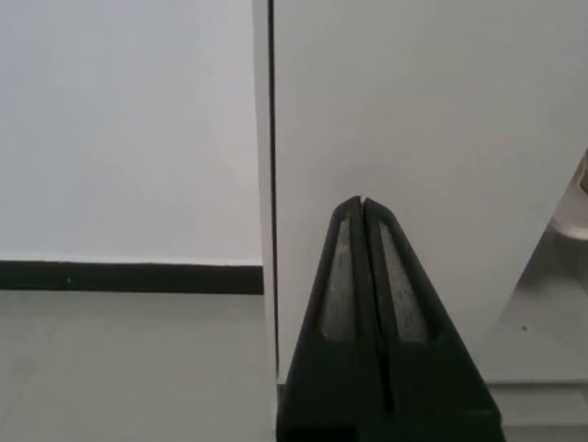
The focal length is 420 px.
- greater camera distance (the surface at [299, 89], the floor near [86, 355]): floor near [86, 355]
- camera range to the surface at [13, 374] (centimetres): 56
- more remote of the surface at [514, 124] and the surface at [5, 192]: surface at [5, 192]
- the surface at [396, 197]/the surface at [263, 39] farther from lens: surface at [396, 197]
